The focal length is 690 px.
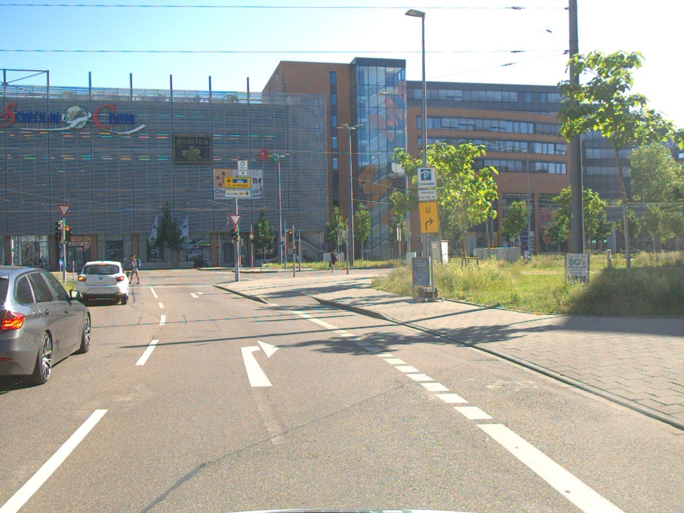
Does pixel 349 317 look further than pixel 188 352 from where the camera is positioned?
Yes

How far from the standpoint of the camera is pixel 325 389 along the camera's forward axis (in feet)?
26.5

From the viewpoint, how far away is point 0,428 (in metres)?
6.09

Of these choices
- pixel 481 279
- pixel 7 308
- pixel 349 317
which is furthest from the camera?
pixel 481 279

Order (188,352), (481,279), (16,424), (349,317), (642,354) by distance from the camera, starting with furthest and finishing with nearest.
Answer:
(481,279)
(349,317)
(188,352)
(642,354)
(16,424)

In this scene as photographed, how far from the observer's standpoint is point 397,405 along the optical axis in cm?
709

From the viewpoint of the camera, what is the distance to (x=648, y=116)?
654 inches

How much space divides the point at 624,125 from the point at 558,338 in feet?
25.4

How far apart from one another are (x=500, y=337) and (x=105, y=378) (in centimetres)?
688

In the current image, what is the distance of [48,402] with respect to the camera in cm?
728

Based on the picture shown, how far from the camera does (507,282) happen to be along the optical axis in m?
24.7

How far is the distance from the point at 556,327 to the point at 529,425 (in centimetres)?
733

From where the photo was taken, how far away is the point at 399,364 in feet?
32.5

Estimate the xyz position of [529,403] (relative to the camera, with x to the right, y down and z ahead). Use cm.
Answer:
(190, 143, 711)

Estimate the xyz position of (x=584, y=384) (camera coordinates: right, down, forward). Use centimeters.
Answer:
(287, 144, 826)

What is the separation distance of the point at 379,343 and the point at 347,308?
353 inches

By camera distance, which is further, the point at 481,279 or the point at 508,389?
the point at 481,279

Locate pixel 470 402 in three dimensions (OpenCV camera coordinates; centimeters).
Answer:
(132, 143, 715)

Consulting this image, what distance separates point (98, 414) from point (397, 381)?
3.53 meters

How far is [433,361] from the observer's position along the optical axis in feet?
32.9

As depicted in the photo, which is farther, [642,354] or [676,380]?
[642,354]

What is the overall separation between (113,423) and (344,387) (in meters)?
2.74

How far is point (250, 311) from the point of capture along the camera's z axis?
19810 mm
